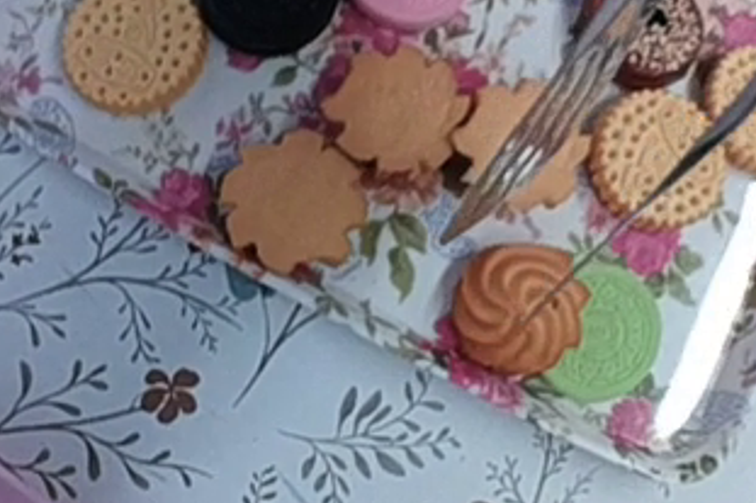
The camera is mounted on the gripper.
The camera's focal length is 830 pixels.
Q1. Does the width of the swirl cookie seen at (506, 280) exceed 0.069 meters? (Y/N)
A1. N

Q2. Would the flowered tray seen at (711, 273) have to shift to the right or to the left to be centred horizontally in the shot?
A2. left

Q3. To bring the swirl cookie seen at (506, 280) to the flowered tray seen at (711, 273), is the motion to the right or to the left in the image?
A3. right

